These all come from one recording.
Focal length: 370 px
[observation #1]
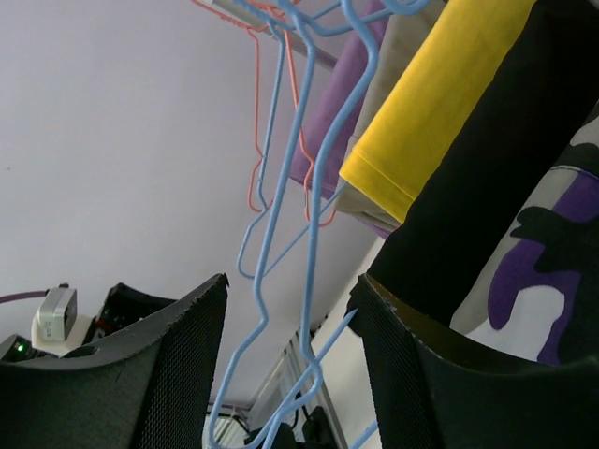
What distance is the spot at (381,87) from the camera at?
Approx. 39.1 cm.
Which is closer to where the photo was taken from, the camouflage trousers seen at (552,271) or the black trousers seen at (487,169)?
The camouflage trousers.
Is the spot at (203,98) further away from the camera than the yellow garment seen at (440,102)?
Yes.
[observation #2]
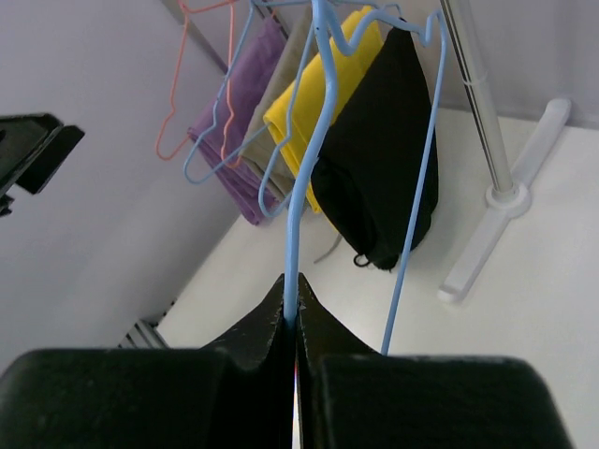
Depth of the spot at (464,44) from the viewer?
Approx. 34.0 cm.
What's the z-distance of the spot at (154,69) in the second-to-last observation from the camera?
Approx. 57.2 cm.
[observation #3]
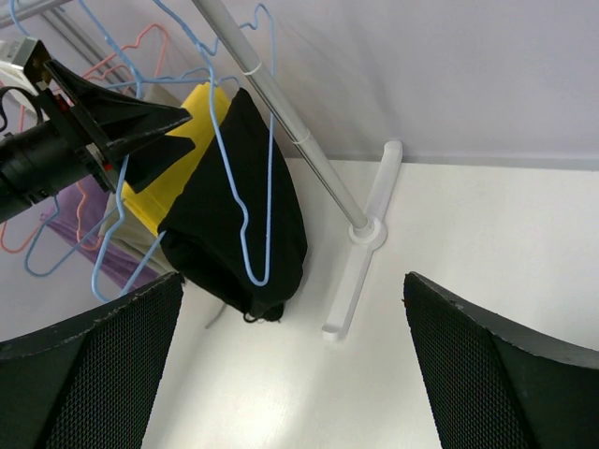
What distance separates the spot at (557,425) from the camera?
Approx. 6.2 cm.
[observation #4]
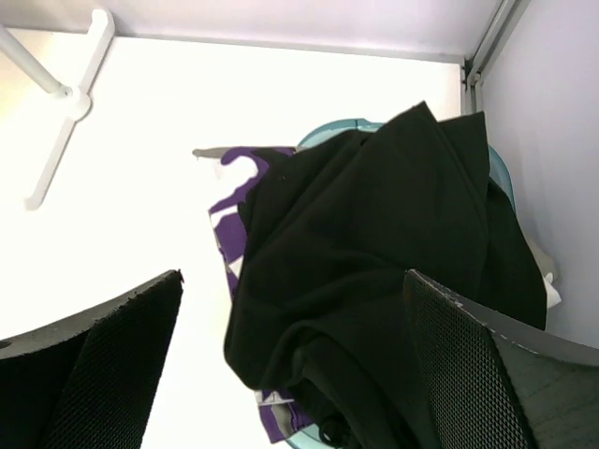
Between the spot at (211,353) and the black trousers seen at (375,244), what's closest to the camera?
The black trousers seen at (375,244).
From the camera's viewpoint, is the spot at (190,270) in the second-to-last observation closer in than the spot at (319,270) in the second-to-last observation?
Yes.
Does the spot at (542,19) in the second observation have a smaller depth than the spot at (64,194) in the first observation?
Yes.
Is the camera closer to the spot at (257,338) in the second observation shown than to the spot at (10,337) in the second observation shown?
Yes.
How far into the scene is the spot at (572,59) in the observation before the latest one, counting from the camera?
Approx. 43.1 cm.
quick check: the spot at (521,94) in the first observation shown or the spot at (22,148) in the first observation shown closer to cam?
The spot at (521,94) in the first observation shown.
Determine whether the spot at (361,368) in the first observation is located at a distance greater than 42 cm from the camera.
Yes.
